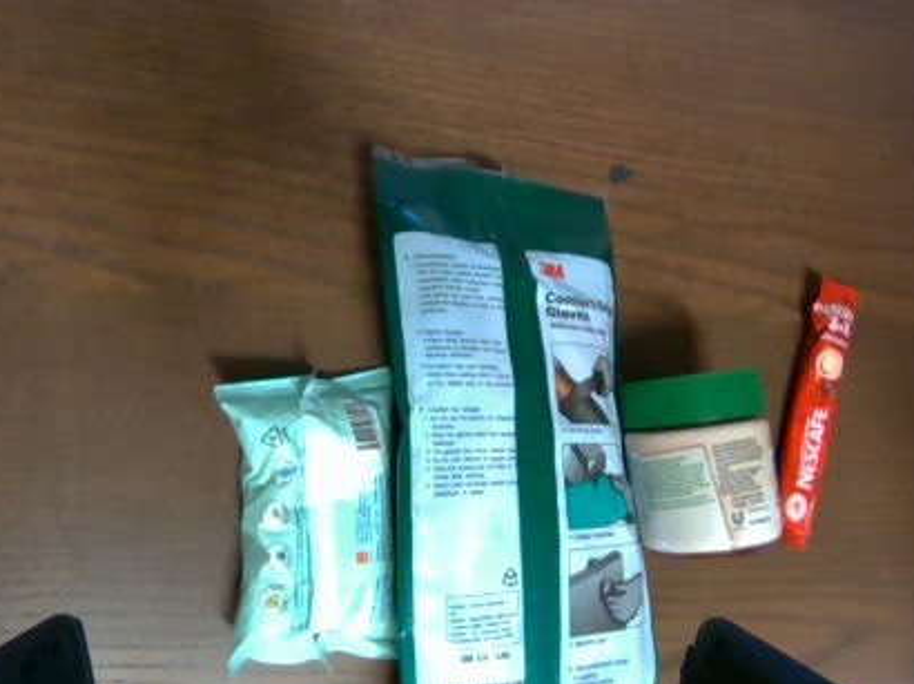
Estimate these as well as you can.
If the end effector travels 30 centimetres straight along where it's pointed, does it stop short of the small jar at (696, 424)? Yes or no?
no

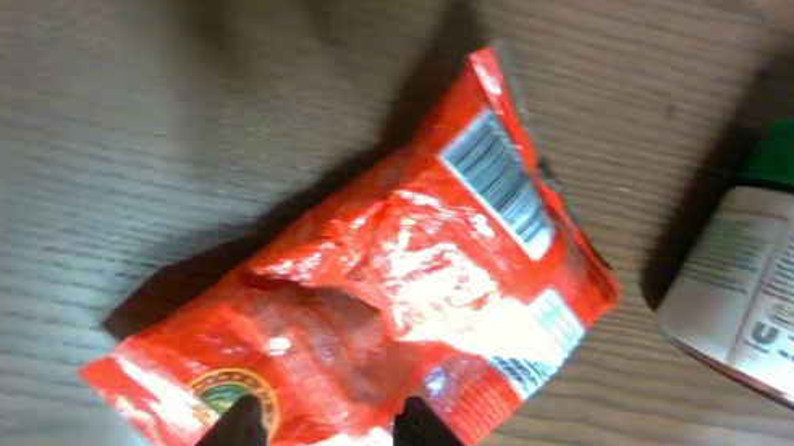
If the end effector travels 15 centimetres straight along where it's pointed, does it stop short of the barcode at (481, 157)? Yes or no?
no

